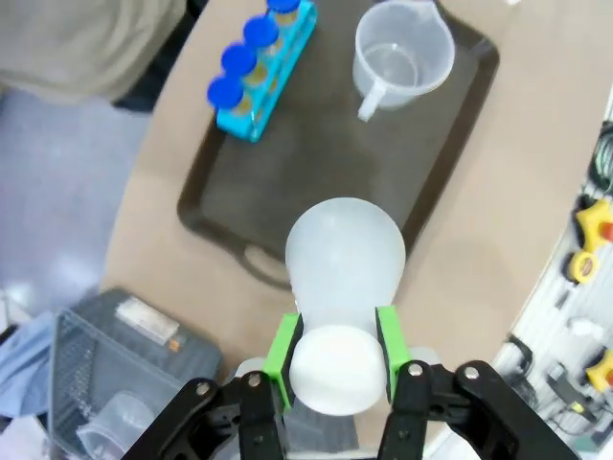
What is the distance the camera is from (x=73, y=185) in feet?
4.584

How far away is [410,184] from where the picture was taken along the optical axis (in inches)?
16.55

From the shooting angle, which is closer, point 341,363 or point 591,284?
point 341,363

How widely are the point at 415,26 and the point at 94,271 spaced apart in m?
1.699

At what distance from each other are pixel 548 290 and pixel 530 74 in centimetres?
42.5

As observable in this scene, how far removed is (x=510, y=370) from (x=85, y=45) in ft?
3.108

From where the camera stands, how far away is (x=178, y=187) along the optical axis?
441mm

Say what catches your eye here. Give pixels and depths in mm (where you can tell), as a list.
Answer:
- white conical flask (345, 257): 185 mm
- black tray (288, 183): 430 mm
- clear measuring beaker (402, 57)

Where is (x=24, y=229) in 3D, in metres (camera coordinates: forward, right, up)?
(1.469, -1.579, 0.033)

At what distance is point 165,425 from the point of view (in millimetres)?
87

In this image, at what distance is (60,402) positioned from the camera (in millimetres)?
419

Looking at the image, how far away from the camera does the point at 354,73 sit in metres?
0.379

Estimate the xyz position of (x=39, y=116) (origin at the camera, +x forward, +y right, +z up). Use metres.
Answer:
(1.337, -1.394, 0.615)

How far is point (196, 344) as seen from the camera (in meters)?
0.456

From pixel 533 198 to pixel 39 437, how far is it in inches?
120.49

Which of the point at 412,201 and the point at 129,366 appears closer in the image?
the point at 412,201

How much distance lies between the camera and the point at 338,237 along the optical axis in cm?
20.1

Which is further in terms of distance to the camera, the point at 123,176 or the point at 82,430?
the point at 123,176
